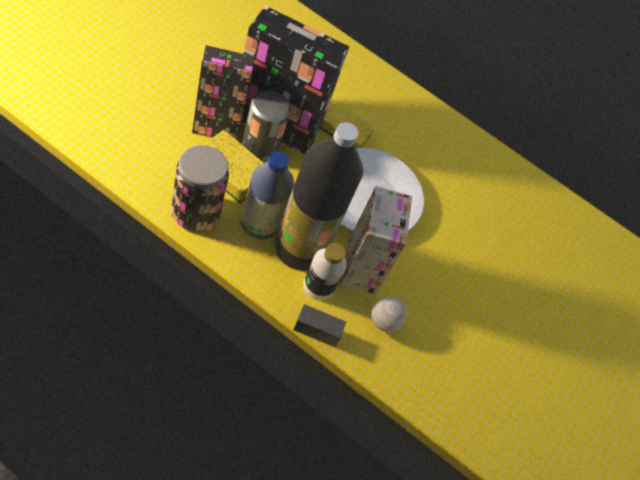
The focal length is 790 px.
Measured from the camera, the closer of the box seen at (377, 240) and the sponge seen at (346, 115) is the box.
The camera sees the ball seen at (389, 314) at a depth of 123 cm.
Measured from the camera, the spot at (81, 138) is 133 cm away.
